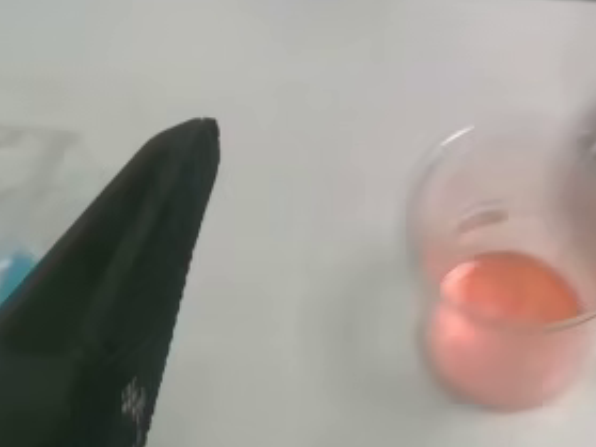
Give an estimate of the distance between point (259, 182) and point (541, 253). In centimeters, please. 14.9 centimeters.
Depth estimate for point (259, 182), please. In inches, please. 14.6 inches.
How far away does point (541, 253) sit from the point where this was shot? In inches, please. 12.1 inches.
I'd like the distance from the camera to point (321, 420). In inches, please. 12.0 inches.
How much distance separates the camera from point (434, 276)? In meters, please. 0.321 meters.
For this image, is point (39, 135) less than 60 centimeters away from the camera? Yes.
